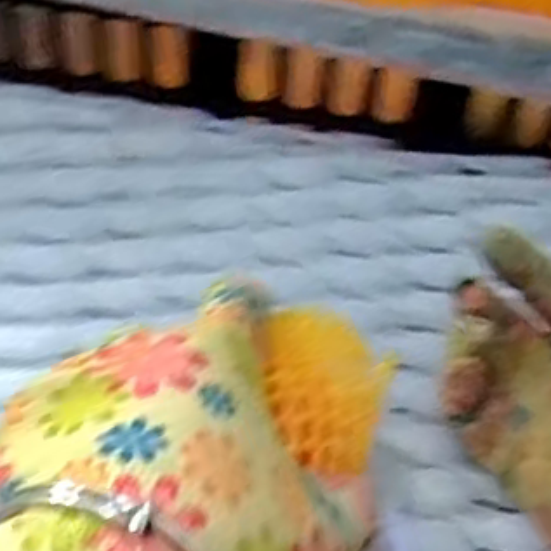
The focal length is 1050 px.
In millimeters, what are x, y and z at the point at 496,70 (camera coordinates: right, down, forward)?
(114, -106, 542)

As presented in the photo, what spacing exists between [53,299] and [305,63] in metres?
0.210

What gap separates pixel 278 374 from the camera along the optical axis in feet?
1.065

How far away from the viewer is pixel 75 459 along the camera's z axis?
26.5 cm

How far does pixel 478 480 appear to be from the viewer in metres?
0.429

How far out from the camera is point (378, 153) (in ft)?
1.811

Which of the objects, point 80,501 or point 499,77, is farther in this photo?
point 499,77

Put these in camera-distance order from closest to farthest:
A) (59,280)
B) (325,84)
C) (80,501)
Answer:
(80,501), (59,280), (325,84)

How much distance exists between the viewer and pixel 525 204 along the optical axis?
20.28 inches

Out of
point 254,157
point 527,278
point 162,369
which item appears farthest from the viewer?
point 254,157

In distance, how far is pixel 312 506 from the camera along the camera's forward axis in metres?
0.287

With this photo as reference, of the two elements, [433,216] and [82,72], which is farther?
[82,72]

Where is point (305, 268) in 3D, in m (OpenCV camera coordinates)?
(0.014, -0.003, 0.494)

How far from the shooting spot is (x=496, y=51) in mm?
537

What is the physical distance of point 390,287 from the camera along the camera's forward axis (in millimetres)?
488

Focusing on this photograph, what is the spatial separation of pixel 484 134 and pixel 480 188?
89 mm

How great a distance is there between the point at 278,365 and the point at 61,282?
184 millimetres

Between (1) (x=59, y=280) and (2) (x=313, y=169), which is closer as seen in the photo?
(1) (x=59, y=280)

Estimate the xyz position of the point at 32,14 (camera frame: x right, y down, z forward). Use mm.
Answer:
(-138, -147, 590)

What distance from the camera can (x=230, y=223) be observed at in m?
0.506

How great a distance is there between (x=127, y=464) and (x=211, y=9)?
0.348 metres

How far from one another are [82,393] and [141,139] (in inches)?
9.85

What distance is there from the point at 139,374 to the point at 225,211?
0.743 ft
